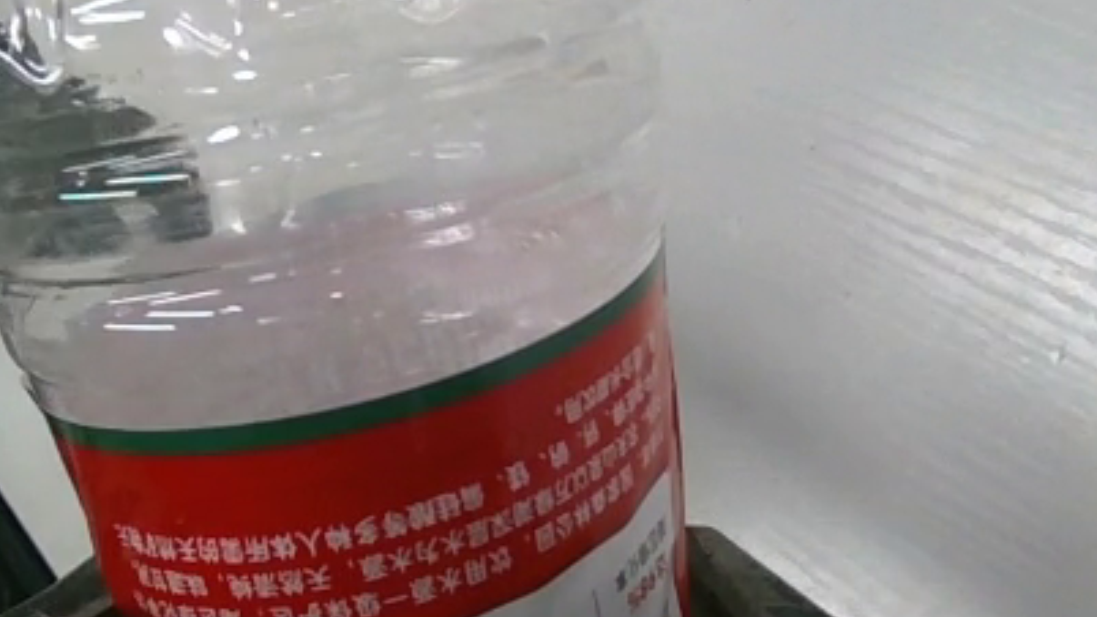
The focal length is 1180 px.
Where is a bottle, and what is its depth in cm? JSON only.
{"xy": [282, 61], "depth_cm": 8.0}
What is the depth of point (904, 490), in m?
0.262
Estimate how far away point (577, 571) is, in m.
0.090
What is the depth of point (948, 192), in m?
0.266
